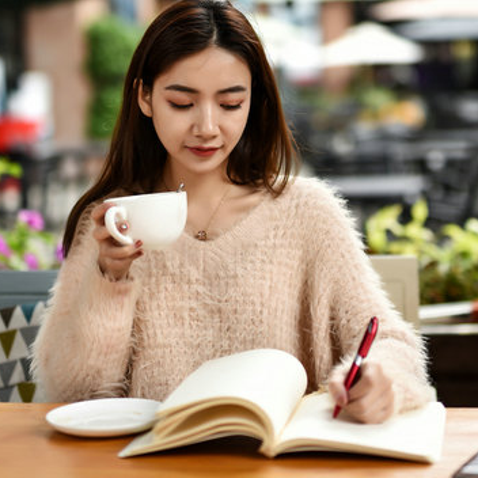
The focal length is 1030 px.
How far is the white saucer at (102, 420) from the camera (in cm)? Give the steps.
Endpoints: (45, 419), (157, 412)
Real size: about 19.3 cm
Size in pixels = sqrt((157 - 45)^2 + (419 - 412)^2) = 112 px
Depth = focal length * real size / size in pixels = 1030 * 19.3 / 112 = 177.5 cm
